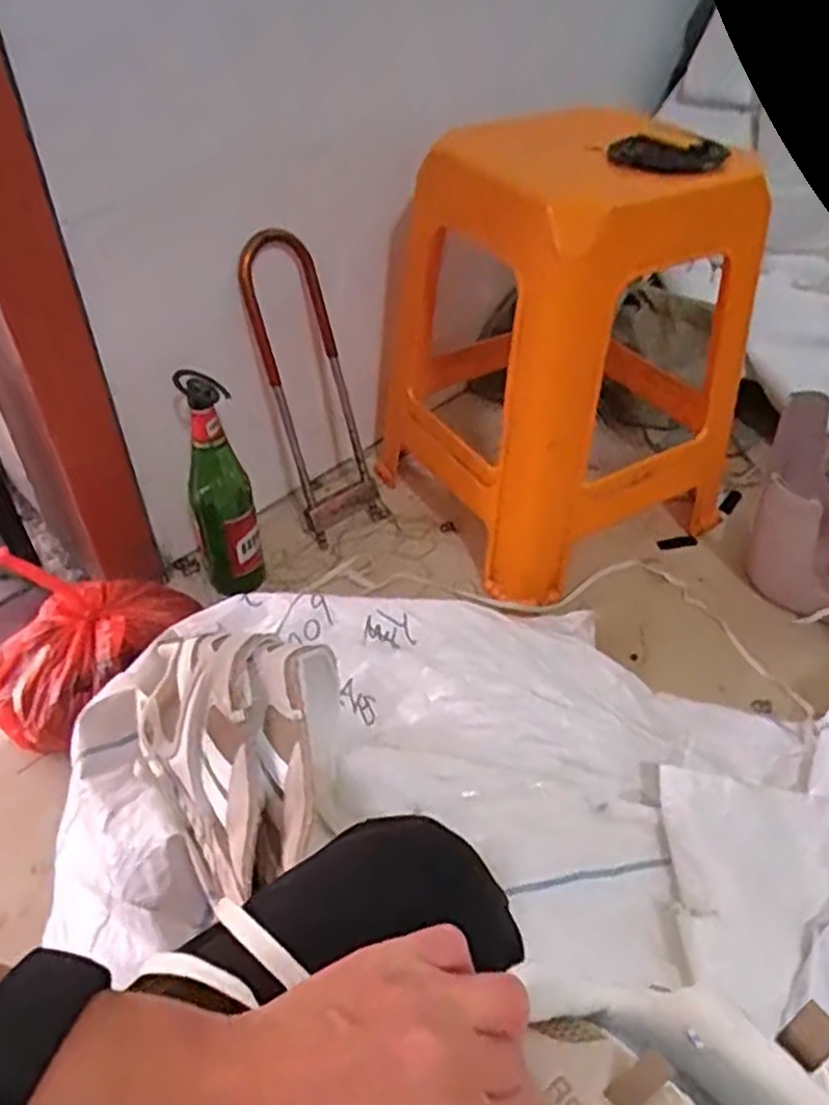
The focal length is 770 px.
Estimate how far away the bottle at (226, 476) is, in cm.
89.8
